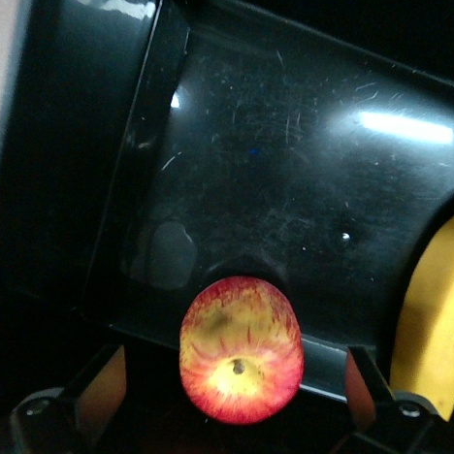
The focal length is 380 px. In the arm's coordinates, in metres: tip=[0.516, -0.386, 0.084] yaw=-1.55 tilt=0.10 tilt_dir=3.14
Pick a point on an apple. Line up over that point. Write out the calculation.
Apple: at (242, 351)
Spot straight below the gripper: (238, 345)
Offset right in the picture ≈ 0.002 m
Offset up in the picture ≈ -0.003 m
Picture right, in the arm's axes = (cos(yaw), sin(yaw)) = (cos(-1.55), sin(-1.55)) = (0.021, -1.000)
Picture up, in the arm's axes = (-sin(yaw), cos(yaw)) = (1.000, 0.021)
Move = offset right × picture right + offset up × picture up = 0.002 × (0.021, -1.000) + (-0.003) × (1.000, 0.021) = (-0.003, -0.002) m
Target = tip + move = (0.516, -0.386) + (-0.003, -0.002) = (0.513, -0.388) m
Distance to move = √((-0.003)² + (-0.002)²) = 0.004 m
Lined up to begin with (within 0.02 m)? 0.004 < 0.02, so yes
